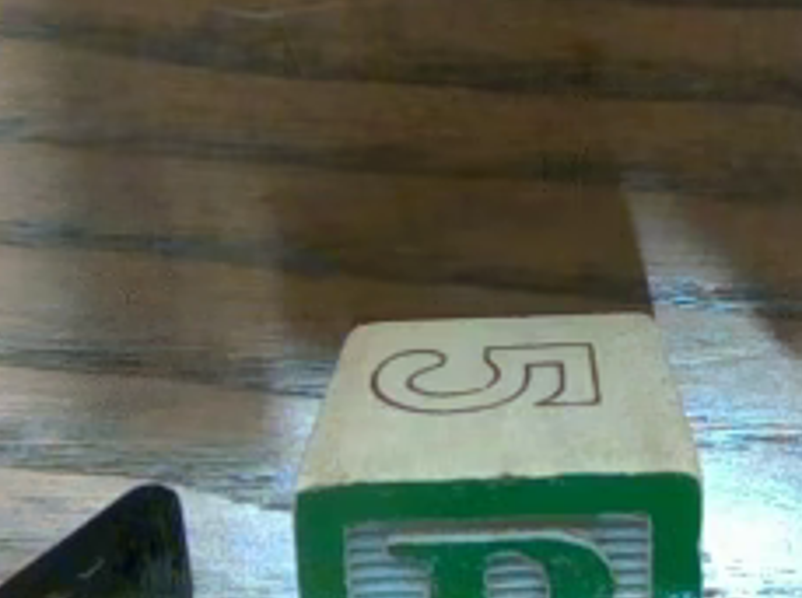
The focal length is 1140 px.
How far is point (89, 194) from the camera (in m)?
0.11
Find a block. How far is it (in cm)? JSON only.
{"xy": [495, 480], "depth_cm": 8.2}
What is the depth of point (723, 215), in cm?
10.9
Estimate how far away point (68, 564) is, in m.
0.08
